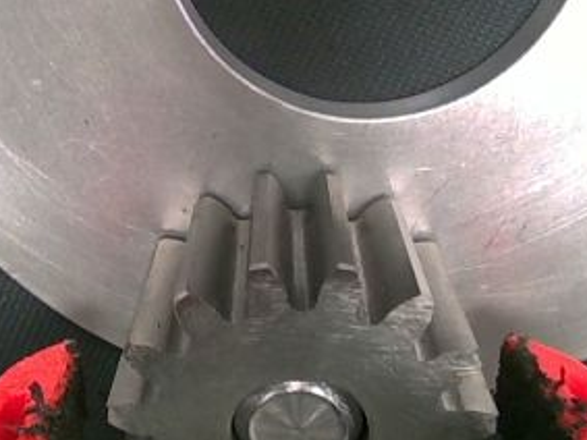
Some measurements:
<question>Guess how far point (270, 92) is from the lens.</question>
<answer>Approx. 10.1 cm.</answer>
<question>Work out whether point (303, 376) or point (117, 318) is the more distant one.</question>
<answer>Point (117, 318).</answer>
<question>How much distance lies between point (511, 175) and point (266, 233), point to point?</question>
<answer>Approx. 3.6 cm.</answer>
